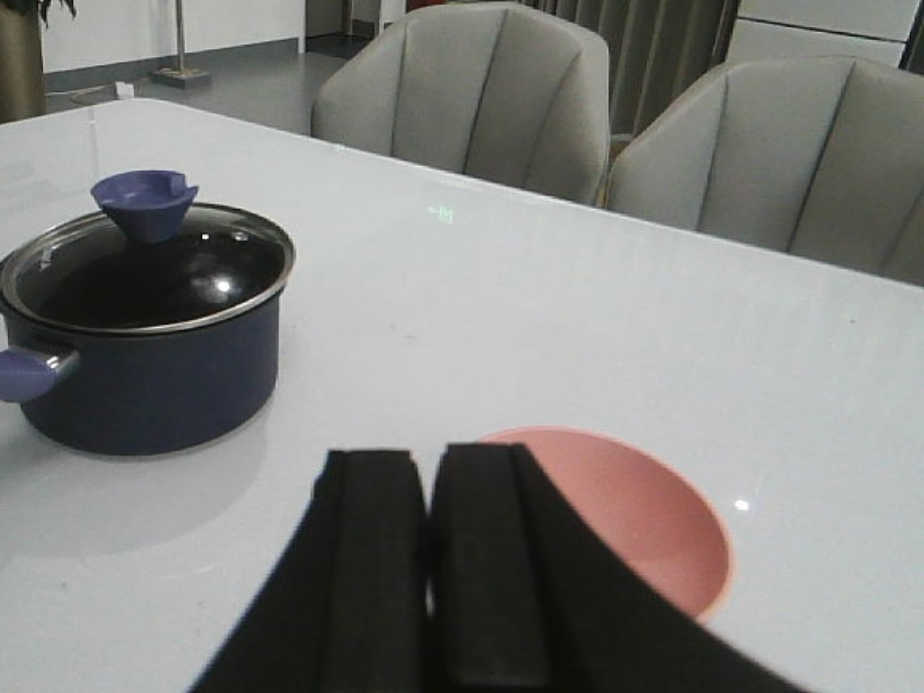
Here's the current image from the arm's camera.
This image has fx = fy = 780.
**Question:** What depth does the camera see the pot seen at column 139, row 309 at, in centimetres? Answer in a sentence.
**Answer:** Seen from the camera, the pot seen at column 139, row 309 lies at a depth of 43.9 cm.

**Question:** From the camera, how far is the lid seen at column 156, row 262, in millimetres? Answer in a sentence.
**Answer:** Looking through the camera, the lid seen at column 156, row 262 is about 474 mm away.

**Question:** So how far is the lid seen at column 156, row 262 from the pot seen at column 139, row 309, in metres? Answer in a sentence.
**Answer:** Between the lid seen at column 156, row 262 and the pot seen at column 139, row 309, the distance is 0.045 m.

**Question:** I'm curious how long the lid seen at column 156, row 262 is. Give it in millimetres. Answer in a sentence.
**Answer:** Taking its longest dimension, the lid seen at column 156, row 262 measures about 164 mm.

